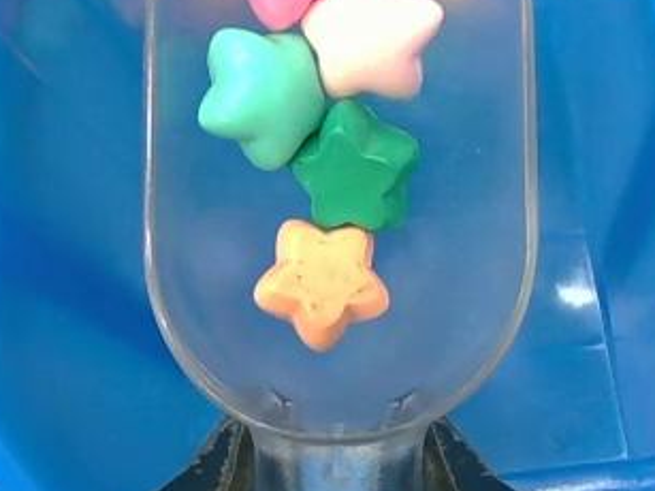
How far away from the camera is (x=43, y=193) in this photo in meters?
0.190

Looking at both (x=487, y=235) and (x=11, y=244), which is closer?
(x=487, y=235)

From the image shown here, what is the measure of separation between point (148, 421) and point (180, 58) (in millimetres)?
116

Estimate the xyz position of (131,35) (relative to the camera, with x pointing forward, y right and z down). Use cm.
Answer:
(26.0, -5.9, -6.3)

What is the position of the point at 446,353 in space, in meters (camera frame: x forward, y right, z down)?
(0.130, 0.019, 0.017)

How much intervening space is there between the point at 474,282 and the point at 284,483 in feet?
0.143

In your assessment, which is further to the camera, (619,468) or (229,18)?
(619,468)

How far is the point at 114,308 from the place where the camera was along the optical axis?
0.213 metres

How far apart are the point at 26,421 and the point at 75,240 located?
0.050 metres

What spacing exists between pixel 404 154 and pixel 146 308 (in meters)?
0.118

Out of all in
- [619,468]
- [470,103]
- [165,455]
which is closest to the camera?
[470,103]

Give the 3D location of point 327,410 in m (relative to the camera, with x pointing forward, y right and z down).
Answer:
(0.128, 0.000, 0.026)

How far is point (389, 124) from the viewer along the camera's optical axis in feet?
0.462

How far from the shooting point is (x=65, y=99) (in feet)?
0.683

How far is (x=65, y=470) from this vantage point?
17.6 centimetres

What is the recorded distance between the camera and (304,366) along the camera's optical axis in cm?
13.4

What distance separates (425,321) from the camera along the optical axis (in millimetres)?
135

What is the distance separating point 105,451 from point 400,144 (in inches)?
4.21

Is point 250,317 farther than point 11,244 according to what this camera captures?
No

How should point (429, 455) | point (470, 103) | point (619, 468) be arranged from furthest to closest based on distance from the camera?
1. point (619, 468)
2. point (470, 103)
3. point (429, 455)

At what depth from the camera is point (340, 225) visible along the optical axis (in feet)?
0.468

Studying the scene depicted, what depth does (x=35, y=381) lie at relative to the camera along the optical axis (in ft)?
0.565

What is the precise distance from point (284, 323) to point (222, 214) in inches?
0.80
